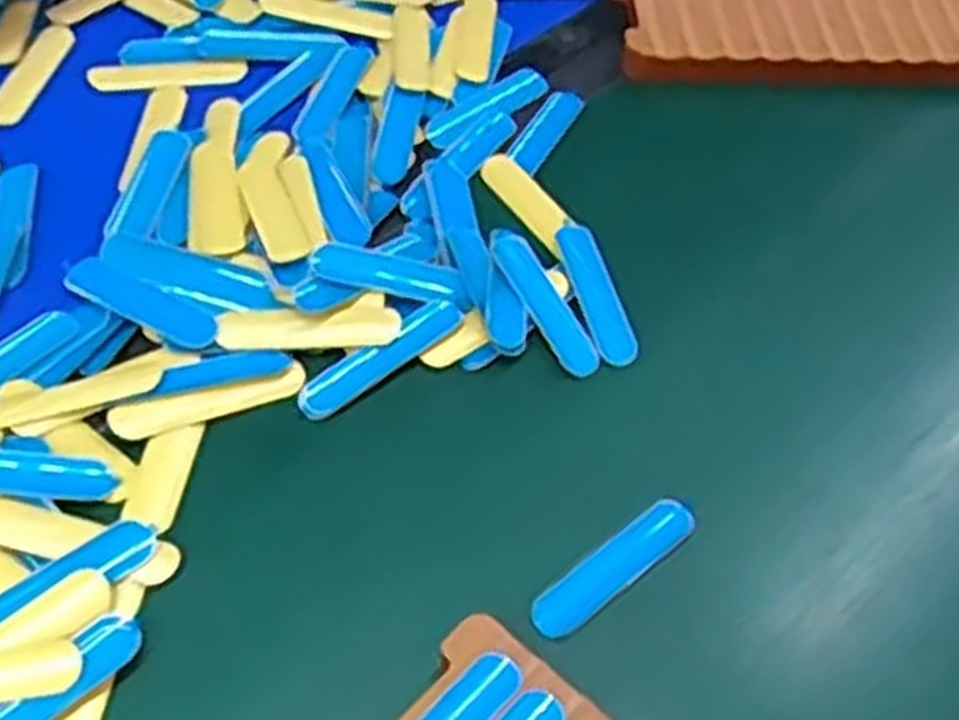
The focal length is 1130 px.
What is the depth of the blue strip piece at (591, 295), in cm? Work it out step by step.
Endpoints: (565, 222), (627, 366)
Actual size ≈ 5.7 cm
Apparent size = √((627 - 565)² + (366 - 222)²) = 157 px
Depth = focal length × actual size / apparent size = 1130 × 5.7 / 157 = 41.0 cm
